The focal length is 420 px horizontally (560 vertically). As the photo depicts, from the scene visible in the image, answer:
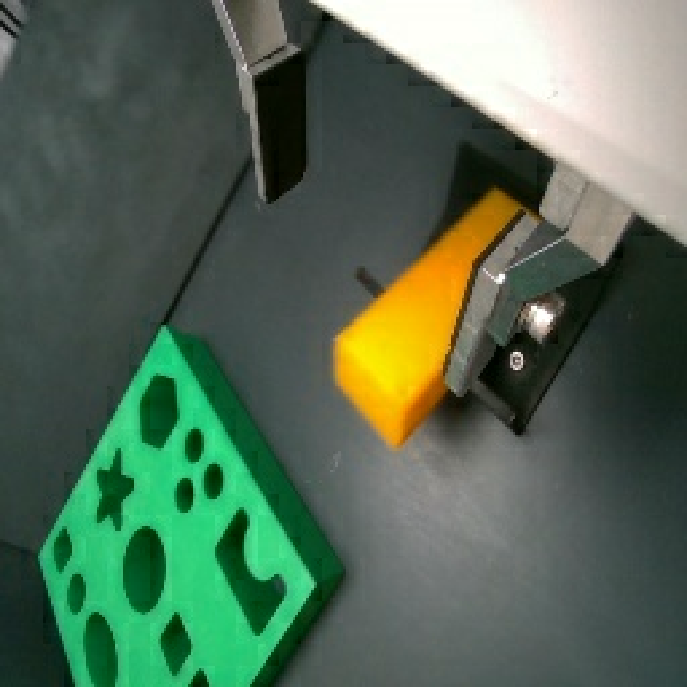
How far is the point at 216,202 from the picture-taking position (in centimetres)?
44.2

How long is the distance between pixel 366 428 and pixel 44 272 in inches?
13.62

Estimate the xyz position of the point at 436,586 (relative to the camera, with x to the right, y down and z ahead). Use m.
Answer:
(0.072, 0.129, 0.300)

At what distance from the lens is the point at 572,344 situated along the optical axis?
0.281 meters

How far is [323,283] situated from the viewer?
38.2 cm

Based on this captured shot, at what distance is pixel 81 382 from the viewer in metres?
0.455

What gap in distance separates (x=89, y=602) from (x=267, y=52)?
40.4 centimetres

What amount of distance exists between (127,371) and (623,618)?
0.469 m

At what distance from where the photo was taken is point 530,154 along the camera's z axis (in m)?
0.318

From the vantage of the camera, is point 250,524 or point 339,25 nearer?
point 250,524

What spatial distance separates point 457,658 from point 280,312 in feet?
0.839

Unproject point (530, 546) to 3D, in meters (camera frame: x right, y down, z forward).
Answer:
(0.129, 0.100, 0.277)

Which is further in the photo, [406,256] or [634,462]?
[406,256]

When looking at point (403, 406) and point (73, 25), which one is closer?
point (403, 406)

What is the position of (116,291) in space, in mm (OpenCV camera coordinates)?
(-231, -44, 441)

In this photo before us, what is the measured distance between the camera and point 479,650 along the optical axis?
28.1 cm

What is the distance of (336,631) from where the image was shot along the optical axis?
326mm

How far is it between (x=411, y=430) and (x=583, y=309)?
0.144 meters

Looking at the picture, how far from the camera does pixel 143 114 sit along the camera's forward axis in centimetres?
40.7

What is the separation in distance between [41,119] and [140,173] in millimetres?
90

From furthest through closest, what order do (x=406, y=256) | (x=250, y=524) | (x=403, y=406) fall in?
(x=406, y=256), (x=250, y=524), (x=403, y=406)

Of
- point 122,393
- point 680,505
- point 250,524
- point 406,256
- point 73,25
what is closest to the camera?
point 680,505

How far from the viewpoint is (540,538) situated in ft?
0.904
